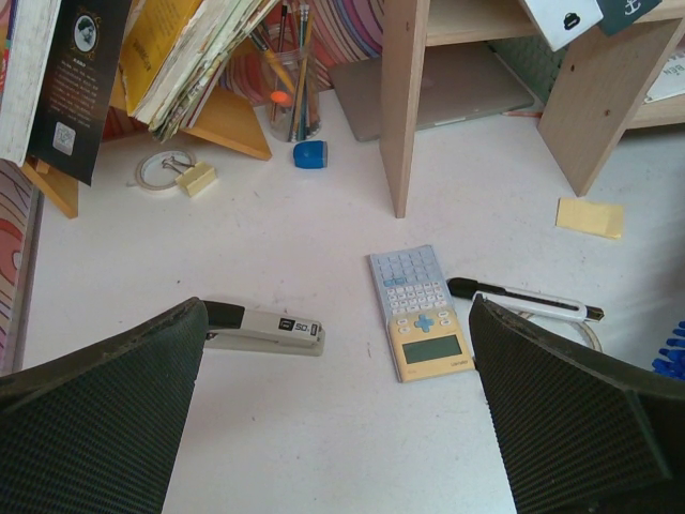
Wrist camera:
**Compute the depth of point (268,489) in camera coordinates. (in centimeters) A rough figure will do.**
Its depth is about 39 cm.

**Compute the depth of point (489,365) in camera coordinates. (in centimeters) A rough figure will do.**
Its depth is about 13 cm.

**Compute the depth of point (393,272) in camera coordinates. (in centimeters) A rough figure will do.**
Its depth is about 50 cm.

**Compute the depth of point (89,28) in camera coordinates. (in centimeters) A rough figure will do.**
Its depth is about 41 cm.

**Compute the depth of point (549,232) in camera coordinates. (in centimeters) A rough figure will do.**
Its depth is about 54 cm.

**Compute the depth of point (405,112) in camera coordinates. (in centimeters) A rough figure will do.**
Its depth is about 44 cm.

